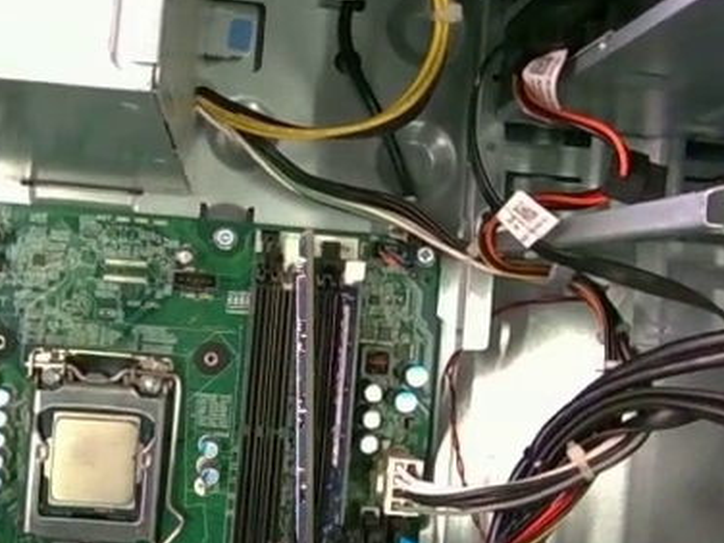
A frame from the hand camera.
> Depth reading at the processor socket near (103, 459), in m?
0.255
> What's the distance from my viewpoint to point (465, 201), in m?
0.296
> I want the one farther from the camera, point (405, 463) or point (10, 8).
point (405, 463)
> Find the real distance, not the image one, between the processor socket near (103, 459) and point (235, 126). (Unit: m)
0.123
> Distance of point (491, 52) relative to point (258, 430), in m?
0.155
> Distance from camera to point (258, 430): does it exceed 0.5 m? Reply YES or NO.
NO
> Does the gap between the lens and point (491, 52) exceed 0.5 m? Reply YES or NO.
NO
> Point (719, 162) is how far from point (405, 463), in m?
0.169
